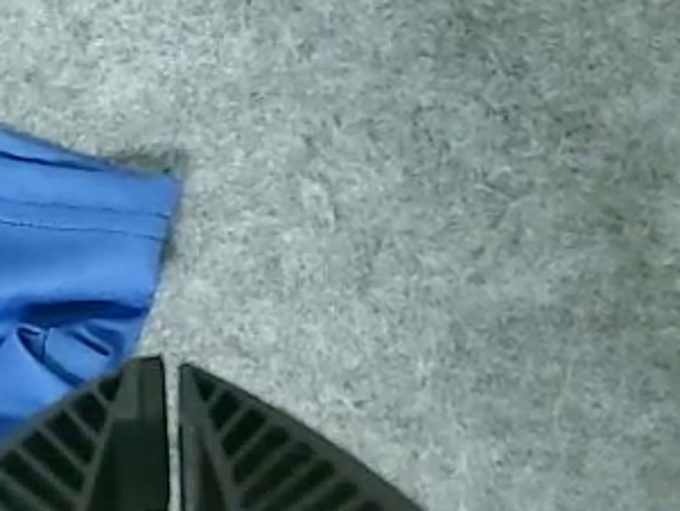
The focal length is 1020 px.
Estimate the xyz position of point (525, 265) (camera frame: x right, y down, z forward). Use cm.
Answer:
(4.9, 0.3, 27.9)

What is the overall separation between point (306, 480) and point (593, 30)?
201 millimetres

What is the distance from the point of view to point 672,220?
0.28m

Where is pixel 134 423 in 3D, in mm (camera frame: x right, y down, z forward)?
(-24, 20, 117)

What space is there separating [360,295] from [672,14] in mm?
109

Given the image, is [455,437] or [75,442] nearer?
[75,442]

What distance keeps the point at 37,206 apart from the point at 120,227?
1.00 inches

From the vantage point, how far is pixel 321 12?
277mm

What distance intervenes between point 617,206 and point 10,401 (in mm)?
167

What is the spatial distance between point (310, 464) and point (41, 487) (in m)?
0.03

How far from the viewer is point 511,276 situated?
0.916 feet

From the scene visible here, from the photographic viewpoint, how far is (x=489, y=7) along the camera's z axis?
0.906 ft

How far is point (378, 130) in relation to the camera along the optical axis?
0.912ft

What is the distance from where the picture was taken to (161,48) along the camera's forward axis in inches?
10.95

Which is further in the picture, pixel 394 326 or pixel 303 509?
pixel 394 326

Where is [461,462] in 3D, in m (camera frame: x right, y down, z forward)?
(0.032, 0.055, 0.282)

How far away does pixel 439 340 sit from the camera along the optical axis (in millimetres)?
280

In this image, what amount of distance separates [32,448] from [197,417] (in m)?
0.02

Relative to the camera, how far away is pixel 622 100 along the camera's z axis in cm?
27.6

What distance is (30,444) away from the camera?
110 mm

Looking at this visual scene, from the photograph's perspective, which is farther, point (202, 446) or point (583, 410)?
point (583, 410)
